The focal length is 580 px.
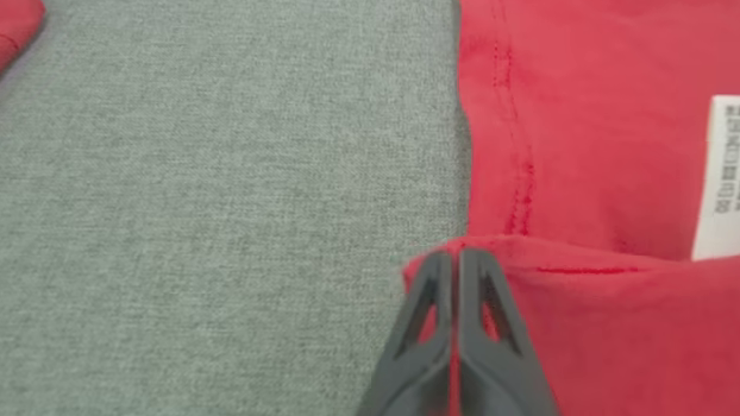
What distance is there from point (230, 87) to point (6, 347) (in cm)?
9.5

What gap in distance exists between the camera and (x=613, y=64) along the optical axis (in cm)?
19.9

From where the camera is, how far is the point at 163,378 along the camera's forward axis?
0.426 feet

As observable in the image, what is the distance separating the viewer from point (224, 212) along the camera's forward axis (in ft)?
0.52

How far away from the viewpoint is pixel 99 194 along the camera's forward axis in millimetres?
162

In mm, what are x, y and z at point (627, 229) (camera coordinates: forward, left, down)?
(151, -71, 6)

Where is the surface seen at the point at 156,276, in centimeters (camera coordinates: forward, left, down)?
(14.5, 5.1, 1.7)

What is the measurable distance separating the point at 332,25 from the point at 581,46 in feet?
0.29

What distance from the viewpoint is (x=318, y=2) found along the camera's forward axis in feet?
0.72

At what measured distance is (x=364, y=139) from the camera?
0.566 ft

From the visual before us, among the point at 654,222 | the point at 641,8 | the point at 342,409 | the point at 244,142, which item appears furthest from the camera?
the point at 641,8

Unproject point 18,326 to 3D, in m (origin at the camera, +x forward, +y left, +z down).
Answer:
(0.139, 0.080, 0.027)

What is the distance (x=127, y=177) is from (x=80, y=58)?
0.06 m

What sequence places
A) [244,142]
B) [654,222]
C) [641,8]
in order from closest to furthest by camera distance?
[654,222]
[244,142]
[641,8]

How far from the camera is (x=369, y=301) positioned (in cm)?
13.9

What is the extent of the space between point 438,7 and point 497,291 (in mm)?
158

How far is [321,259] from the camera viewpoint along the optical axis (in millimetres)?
147

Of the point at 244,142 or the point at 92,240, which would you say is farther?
the point at 244,142

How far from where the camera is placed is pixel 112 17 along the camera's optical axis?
0.706 feet

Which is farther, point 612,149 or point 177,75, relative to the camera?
point 177,75

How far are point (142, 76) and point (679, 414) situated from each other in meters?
0.18

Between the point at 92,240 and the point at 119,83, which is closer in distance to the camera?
the point at 92,240

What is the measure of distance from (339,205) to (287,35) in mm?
80
